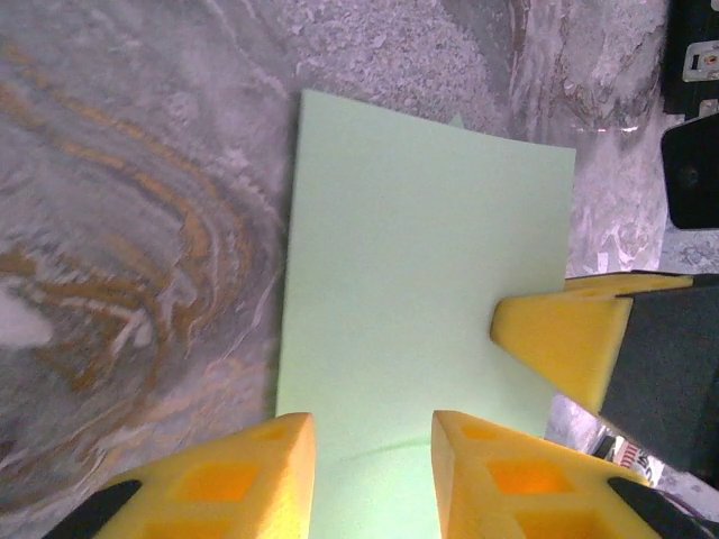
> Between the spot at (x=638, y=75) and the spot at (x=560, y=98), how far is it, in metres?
0.144m or so.
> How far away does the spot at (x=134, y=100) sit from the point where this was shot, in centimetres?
Somewhere near 8.2cm.
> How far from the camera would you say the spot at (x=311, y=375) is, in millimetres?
Depth: 125mm.
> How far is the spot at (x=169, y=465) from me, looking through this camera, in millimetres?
68mm or so.
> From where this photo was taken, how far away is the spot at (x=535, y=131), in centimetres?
20.7cm or so.
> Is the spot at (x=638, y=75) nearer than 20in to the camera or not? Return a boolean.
true
